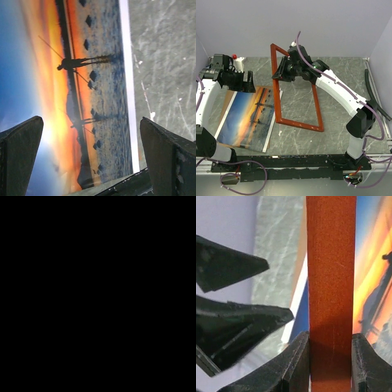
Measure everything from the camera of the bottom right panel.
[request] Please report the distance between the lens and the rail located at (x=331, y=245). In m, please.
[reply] 0.120m
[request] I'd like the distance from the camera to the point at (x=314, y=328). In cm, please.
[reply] 13.2cm
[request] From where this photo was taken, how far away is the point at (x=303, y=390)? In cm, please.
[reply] 11.1cm
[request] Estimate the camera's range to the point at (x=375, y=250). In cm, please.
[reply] 41.7cm
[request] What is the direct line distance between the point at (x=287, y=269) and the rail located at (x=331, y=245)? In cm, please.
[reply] 47.8cm
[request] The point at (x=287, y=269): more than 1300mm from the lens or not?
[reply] No
